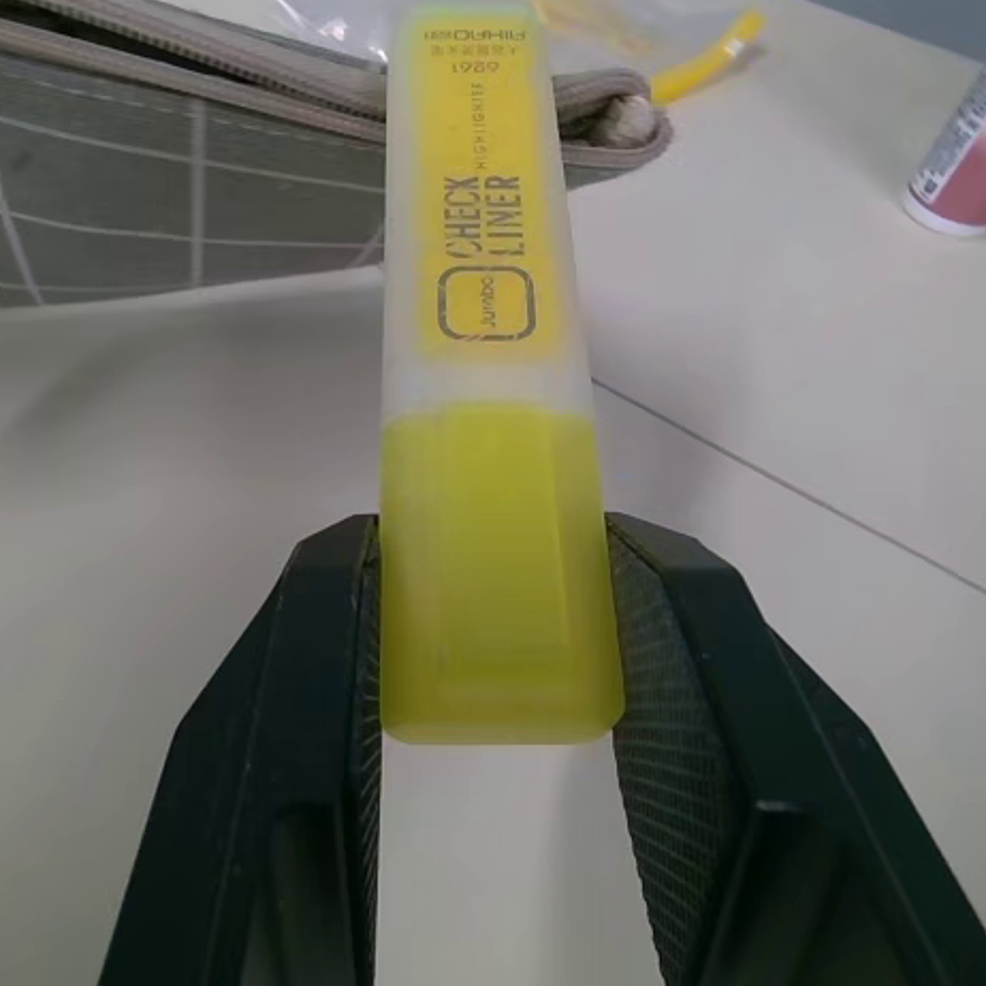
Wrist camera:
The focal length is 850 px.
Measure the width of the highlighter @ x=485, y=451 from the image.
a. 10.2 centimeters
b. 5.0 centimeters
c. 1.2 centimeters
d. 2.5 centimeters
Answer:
d.
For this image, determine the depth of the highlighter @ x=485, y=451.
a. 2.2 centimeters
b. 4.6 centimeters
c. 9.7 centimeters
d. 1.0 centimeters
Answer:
c.
